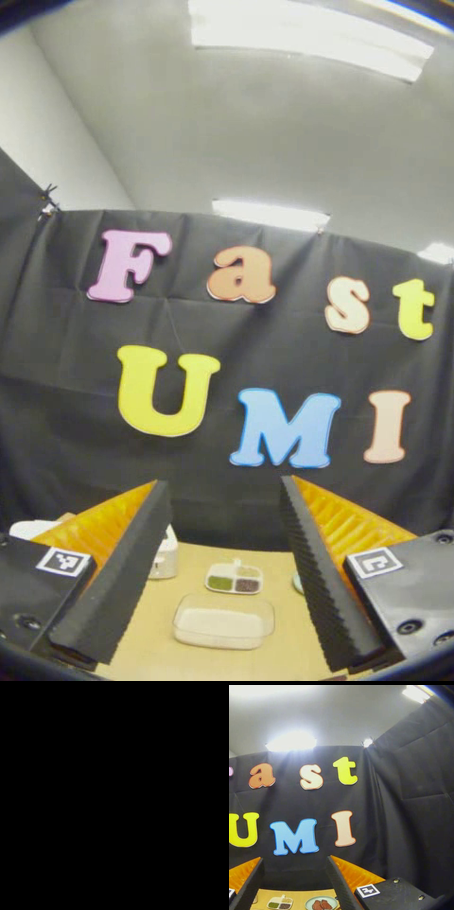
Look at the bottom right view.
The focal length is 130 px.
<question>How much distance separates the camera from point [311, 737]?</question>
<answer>2.770 m</answer>
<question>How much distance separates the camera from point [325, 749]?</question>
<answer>1.129 m</answer>
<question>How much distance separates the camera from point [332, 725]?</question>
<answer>2.444 m</answer>
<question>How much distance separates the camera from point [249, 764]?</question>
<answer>0.885 m</answer>
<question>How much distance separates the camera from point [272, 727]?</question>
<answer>2.059 m</answer>
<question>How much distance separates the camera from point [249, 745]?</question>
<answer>2.340 m</answer>
